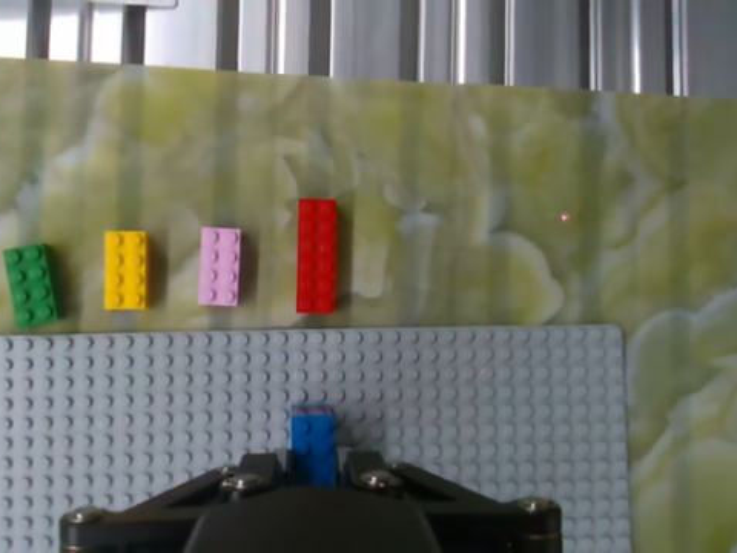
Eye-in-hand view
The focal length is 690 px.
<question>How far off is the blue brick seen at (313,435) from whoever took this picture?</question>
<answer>The blue brick seen at (313,435) sits about 25.6 centimeters away.</answer>
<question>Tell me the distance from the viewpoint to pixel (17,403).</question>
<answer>27.2 centimeters from the camera.</answer>
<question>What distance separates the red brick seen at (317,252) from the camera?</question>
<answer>28.1 centimeters or so.</answer>
